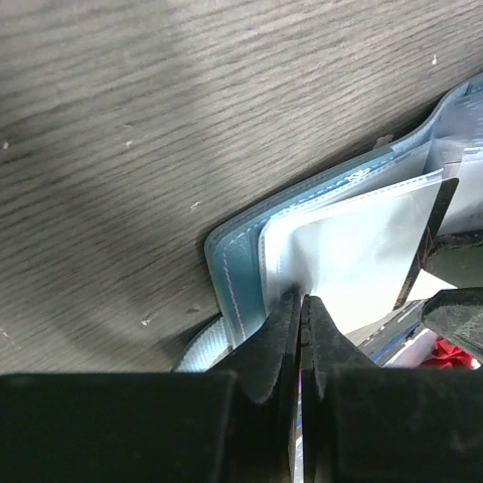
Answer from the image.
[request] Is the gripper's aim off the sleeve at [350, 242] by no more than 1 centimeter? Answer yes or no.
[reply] no
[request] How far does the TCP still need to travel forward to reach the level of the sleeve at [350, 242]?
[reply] In the gripper's forward direction, the gap from the tips to the sleeve at [350, 242] measures 0.006 meters.
